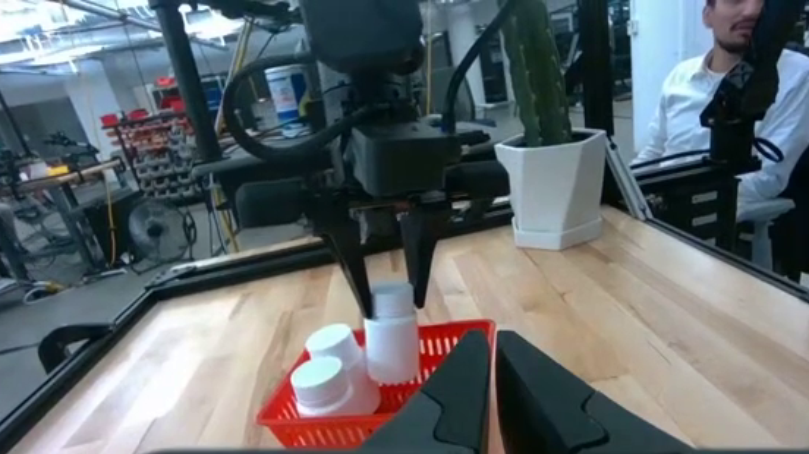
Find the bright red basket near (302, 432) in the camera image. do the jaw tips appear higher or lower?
Higher
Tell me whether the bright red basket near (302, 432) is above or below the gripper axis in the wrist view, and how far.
Down by 5.8 inches
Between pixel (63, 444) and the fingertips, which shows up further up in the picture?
The fingertips
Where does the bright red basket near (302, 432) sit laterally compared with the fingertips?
Left by 4.1 inches
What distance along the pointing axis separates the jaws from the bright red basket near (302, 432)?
6.0 inches
